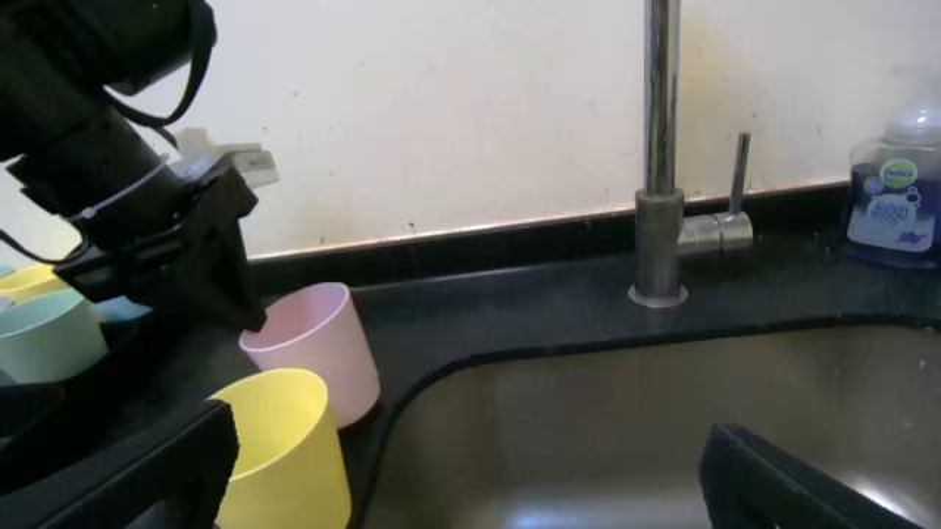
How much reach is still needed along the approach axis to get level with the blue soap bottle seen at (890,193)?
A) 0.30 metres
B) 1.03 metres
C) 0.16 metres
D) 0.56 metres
A)
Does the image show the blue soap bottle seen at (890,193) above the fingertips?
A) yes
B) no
A)
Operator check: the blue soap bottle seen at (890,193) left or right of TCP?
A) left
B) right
B)
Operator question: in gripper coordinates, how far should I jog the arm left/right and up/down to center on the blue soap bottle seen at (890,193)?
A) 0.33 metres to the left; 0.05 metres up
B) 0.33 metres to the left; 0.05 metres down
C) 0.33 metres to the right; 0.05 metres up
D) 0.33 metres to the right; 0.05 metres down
D)
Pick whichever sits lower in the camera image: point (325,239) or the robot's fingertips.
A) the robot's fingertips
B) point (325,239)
A)
